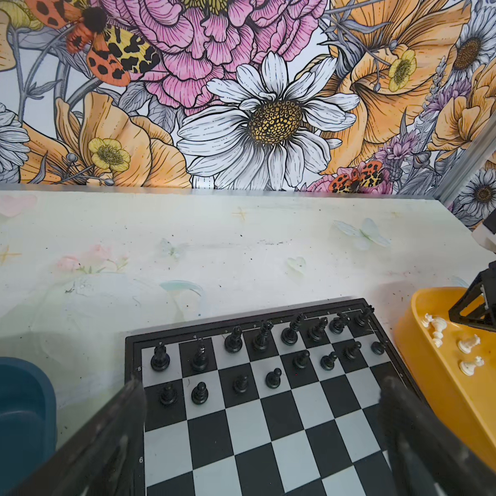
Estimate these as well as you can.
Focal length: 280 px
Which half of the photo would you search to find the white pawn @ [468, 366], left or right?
Right
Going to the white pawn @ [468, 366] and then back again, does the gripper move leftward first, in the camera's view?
No
